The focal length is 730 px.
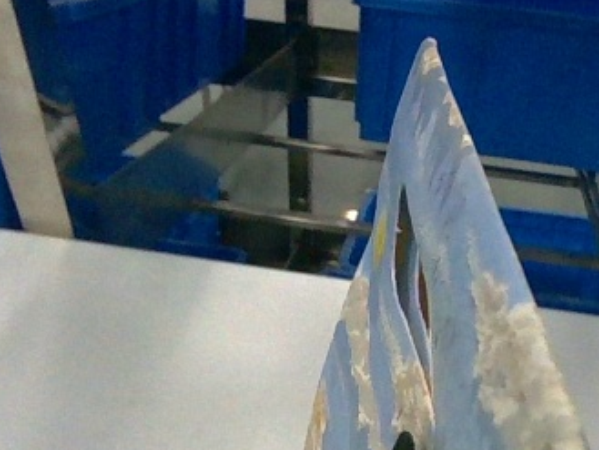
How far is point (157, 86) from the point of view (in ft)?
2.810

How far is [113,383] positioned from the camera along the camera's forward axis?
408 millimetres

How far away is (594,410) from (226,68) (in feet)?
2.660

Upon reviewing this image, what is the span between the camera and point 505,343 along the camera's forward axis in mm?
73

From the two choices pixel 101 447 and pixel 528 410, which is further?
pixel 101 447

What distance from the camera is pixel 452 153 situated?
115 mm

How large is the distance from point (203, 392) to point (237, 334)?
4.7 centimetres

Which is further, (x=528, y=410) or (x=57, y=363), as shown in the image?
(x=57, y=363)

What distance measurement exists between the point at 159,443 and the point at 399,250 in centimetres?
26.6

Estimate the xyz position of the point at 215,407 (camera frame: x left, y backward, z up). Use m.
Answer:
(0.044, -0.392, -0.099)

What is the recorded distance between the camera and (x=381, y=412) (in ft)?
0.441

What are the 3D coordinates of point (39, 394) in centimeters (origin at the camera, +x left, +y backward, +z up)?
(14.1, -40.4, -9.3)

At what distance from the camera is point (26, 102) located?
0.457 meters

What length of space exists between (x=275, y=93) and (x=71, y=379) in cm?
69.2

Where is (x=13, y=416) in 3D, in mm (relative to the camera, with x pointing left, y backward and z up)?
(150, -392, -102)

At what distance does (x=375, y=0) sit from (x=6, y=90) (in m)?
0.464

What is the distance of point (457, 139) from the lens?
115 millimetres

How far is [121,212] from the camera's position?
23.05 inches

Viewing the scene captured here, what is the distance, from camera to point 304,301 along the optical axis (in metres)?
0.456

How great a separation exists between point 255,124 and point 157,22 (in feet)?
0.645
